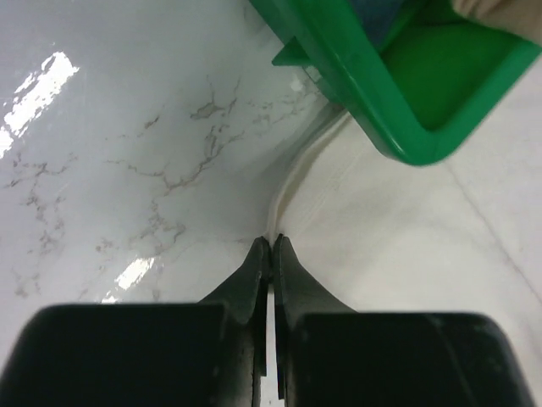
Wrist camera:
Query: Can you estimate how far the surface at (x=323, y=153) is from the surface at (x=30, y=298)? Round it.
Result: 5 inches
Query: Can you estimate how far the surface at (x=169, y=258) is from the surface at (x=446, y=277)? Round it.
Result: 7 inches
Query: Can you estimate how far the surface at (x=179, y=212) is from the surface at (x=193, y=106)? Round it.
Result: 2 inches
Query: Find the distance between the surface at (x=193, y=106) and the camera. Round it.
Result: 5 inches
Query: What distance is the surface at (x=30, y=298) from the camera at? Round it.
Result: 5 inches
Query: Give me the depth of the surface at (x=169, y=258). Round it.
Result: 6 inches
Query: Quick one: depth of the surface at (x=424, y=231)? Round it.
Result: 8 inches
